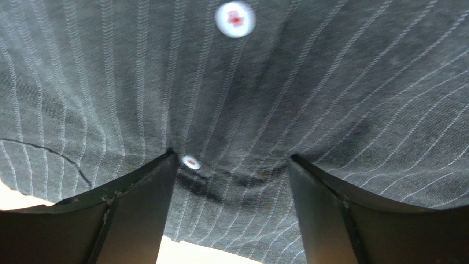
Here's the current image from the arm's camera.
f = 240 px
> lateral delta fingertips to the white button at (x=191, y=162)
2.3 cm left
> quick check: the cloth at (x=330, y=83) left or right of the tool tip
Right
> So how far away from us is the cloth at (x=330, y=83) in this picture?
Approx. 9.5 cm
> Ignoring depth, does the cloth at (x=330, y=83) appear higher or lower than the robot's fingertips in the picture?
Higher
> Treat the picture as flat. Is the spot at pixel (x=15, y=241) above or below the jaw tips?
Below
